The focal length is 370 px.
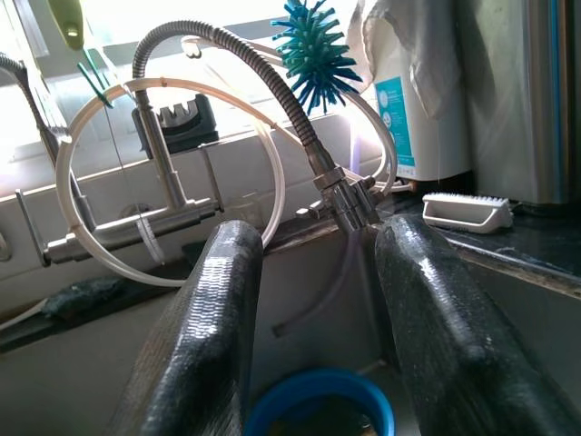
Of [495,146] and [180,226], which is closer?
[495,146]

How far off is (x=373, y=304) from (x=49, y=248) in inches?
14.93

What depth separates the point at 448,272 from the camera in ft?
0.228

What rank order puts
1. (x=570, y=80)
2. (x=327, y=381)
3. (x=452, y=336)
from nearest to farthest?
(x=452, y=336), (x=570, y=80), (x=327, y=381)

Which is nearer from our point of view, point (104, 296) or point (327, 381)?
point (104, 296)

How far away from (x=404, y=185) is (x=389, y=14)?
0.188 m

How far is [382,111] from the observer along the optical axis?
0.443 m

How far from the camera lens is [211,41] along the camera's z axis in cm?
29.9

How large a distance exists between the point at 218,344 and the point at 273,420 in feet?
1.412

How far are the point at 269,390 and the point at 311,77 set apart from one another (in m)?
0.367

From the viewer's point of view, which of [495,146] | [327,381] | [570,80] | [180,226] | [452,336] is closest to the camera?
[452,336]

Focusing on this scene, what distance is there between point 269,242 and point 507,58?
293mm

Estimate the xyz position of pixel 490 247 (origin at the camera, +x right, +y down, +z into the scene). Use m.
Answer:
(0.160, 0.025, 0.289)

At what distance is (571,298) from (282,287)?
0.286 metres

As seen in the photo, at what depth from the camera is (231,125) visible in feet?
1.475

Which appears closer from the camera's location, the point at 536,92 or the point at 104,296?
the point at 536,92

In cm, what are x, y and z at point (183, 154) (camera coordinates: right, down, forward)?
(-12.5, -7.1, 41.5)

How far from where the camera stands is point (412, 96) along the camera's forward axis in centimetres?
37.7

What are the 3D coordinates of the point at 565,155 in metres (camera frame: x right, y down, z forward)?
(0.230, -0.051, 0.300)

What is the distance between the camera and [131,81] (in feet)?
1.167

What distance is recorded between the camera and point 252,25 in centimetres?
44.3

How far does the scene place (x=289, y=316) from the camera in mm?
447

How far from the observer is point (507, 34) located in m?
0.301
